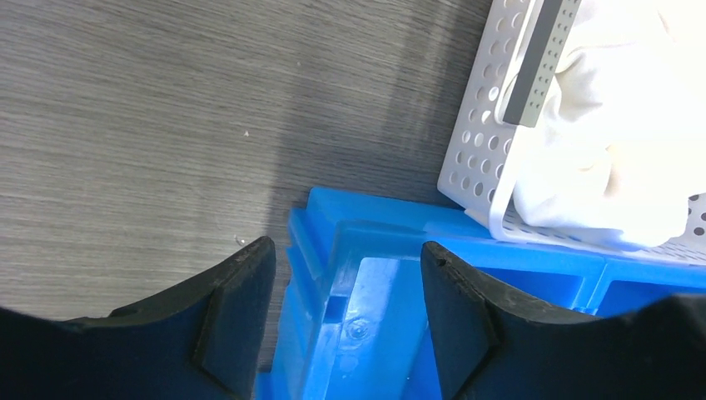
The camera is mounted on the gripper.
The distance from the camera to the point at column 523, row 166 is 205 millimetres.
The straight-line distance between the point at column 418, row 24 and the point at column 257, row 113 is 118 millimetres.
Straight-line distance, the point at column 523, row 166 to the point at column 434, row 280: 117 millimetres.
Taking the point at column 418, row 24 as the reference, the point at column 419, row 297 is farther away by 69 millimetres.
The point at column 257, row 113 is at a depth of 219 millimetres.
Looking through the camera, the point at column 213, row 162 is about 221 millimetres away.
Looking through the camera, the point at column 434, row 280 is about 124 millimetres away.
